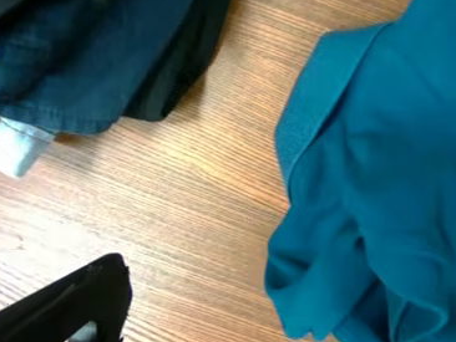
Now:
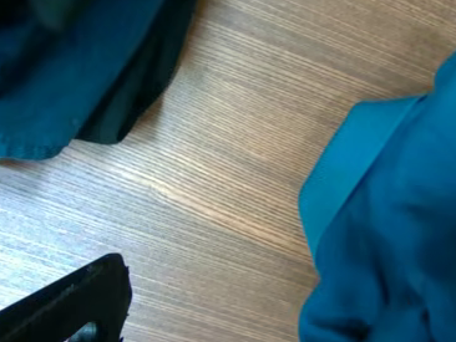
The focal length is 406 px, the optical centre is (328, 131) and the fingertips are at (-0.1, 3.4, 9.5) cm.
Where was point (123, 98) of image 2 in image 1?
[167, 76]
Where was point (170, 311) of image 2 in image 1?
[214, 287]
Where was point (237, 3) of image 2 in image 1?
out of view
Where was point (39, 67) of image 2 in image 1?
[88, 44]
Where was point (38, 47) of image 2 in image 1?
[87, 23]
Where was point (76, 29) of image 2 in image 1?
[120, 3]
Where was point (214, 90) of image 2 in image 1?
[255, 68]
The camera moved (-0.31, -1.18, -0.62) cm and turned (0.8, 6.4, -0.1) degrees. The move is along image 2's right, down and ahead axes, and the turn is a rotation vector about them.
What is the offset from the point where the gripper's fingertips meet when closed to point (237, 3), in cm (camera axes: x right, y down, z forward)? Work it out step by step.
Same point in image 1: out of view, so can't triangulate
Depth ≈ 28.7 cm
Right of the camera = (x − centre x) × depth / focal length = (237 − 328) × 28.7 / 406 = -6.4 cm
Down from the camera = (y − centre y) × depth / focal length = (3 − 131) × 28.7 / 406 = -9.0 cm
From the fingertips = (right, down, depth) − fingertips = (-6.4, -9.0, 28.7) − (-0.1, 3.4, 9.5) = (-6.3, -12.4, 19.2) cm
If I closed now, would that point be between the fingertips? no
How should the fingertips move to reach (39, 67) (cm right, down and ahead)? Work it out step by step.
Same point in image 1: (88, 44)
Lens distortion: small
With the camera's turn undone = (88, 44) rotated by (-0.8, -6.4, 0.1) degrees = (23, 43)
Disparity in y = 43 − 67 = -24 px
Pixels from centre = 43 − 131 = -88 px
Depth = (focal length × move down − pixels from centre × move ahead) / disparity = (406 × (-1.18) − (-88) × (-0.62)) / (-24) = (-479.08 − 54.56) / (-24) = -533.64 / (-24) = 22.2 cm
Right of the camera ≈ -16.0 cm
Down from the camera ≈ -3.5 cm
From the fingertips = (right, down, depth) − fingertips = (-16.0, -3.5, 22.2) − (-0.1, 3.4, 9.5) = (-15.9, -6.9, 12.7) cm
If I closed now, would that point be between the fingertips? no
